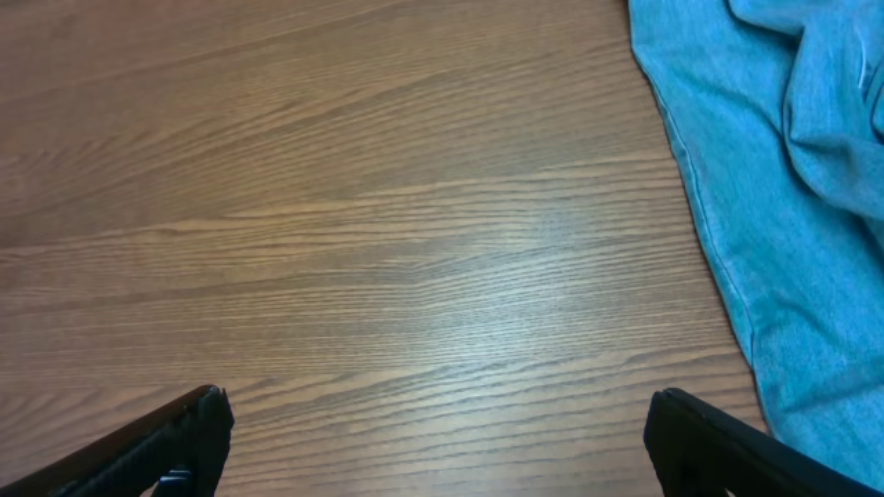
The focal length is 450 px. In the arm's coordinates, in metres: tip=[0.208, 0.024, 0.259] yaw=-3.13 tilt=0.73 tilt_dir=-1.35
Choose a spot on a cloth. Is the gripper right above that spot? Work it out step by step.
Cloth: pixel (763, 68)
Going straight down, the gripper lands at: (504, 385)
Error right in the picture ≈ 0.216 m
Error up in the picture ≈ 0.243 m
Picture right, in the arm's axes = (cos(yaw), sin(yaw)) = (cos(-3.13), sin(-3.13)) = (-1.000, -0.012)
Picture up, in the arm's axes = (-sin(yaw), cos(yaw)) = (0.012, -1.000)
Move = error right × picture right + error up × picture up = 0.216 × (-1.000, -0.012) + 0.243 × (0.012, -1.000) = (-0.213, -0.246) m
Goal = tip + move = (0.208, 0.024) + (-0.213, -0.246) = (-0.005, -0.222) m
Length of the move = √((-0.213)² + (-0.246)²) = 0.325 m
Lined up (within 0.02 m)? 0.325 ≥ 0.02, so no
